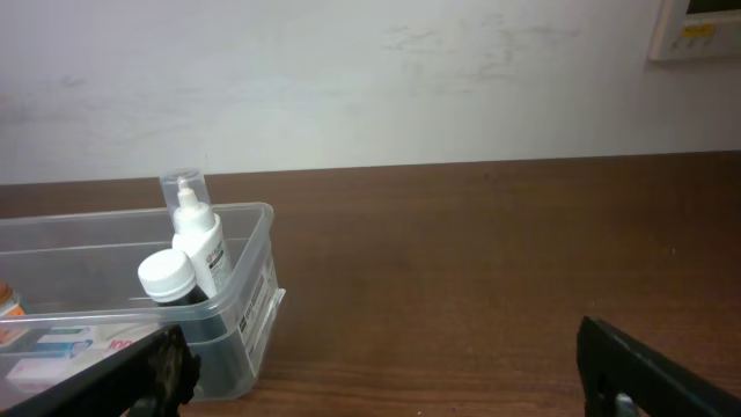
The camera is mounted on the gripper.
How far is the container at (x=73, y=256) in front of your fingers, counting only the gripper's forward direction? 22.7 centimetres
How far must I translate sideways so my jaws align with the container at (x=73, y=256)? 27.9 centimetres to the left
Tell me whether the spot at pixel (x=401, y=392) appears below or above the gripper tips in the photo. Below
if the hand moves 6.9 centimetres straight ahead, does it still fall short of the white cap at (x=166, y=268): Yes
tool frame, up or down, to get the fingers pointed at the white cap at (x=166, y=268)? Down
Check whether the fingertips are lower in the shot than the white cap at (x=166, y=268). Yes
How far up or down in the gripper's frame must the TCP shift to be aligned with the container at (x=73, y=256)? 11.8 centimetres down
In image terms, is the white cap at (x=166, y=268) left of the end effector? Yes
